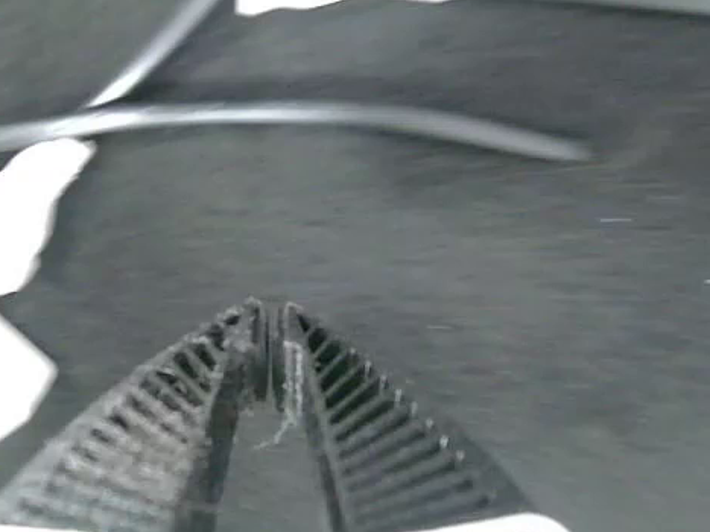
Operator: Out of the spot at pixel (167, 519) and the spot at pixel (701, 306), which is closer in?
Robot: The spot at pixel (167, 519).
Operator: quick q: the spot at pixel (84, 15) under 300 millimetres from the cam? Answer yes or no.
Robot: Yes.
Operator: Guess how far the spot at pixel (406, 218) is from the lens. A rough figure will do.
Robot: About 156 millimetres.
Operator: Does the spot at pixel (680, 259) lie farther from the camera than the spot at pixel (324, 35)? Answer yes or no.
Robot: Yes.
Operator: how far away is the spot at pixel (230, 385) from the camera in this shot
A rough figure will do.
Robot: About 110 millimetres.
